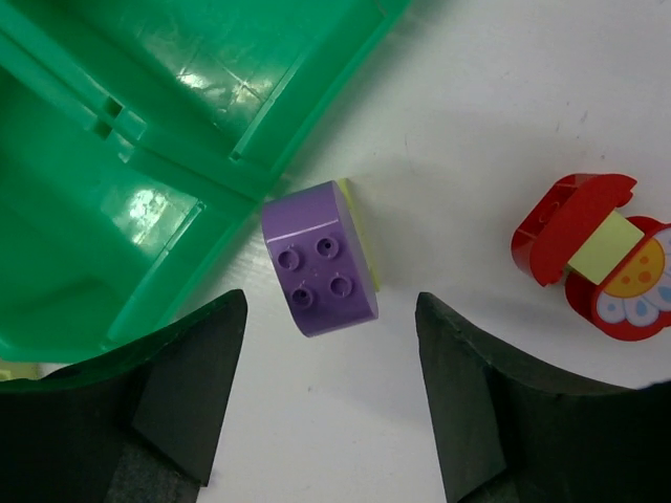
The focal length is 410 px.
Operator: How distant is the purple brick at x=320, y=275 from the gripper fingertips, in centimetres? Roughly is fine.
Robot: It's 2 centimetres.
